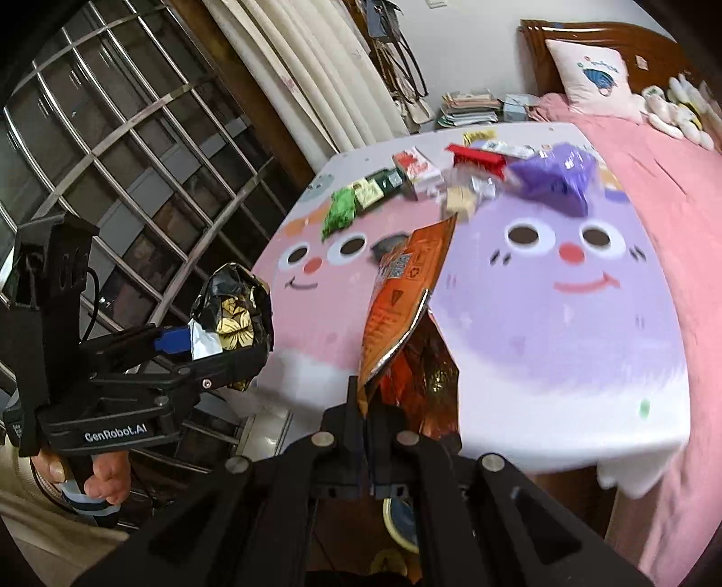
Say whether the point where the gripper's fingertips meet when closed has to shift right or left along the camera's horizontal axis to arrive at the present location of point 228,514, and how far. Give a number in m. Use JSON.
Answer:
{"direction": "left", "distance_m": 0.033}

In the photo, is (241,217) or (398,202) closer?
(398,202)

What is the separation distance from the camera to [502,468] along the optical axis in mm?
61

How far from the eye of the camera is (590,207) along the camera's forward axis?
26.1cm

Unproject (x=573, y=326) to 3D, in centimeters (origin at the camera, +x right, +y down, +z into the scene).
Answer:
(20.2, 1.5, 20.8)

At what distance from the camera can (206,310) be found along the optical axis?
147 millimetres

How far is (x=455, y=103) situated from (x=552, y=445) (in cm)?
123.3

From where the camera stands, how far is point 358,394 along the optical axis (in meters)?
0.099

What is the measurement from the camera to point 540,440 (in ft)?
0.568

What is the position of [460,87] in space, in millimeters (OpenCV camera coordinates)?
(485, -1098, 973)

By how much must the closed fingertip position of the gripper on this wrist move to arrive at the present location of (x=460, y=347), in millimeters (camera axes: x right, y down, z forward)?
(94, -1, 125)

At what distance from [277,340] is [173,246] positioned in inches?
16.58

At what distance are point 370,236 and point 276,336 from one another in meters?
0.203

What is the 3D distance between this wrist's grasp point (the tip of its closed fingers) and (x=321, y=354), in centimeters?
20.0

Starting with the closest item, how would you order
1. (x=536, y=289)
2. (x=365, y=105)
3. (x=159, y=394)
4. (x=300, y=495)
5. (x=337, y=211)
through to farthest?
1. (x=300, y=495)
2. (x=159, y=394)
3. (x=536, y=289)
4. (x=337, y=211)
5. (x=365, y=105)

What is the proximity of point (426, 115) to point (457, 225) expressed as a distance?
34.62 inches

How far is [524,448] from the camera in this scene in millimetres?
180

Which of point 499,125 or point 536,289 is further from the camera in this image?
point 499,125

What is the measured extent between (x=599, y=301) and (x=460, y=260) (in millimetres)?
171

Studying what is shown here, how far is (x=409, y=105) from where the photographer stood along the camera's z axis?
87.0 cm

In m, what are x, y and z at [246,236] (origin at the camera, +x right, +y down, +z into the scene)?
(-0.332, -0.213, 0.731)

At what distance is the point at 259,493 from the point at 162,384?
7.6cm

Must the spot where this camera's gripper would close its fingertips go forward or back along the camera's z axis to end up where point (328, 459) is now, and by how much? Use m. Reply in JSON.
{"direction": "back", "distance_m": 0.054}

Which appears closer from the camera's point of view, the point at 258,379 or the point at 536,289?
the point at 536,289

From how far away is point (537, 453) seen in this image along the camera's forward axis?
0.575 ft

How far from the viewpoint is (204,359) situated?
126mm

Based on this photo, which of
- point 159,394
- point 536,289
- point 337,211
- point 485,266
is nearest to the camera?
point 159,394
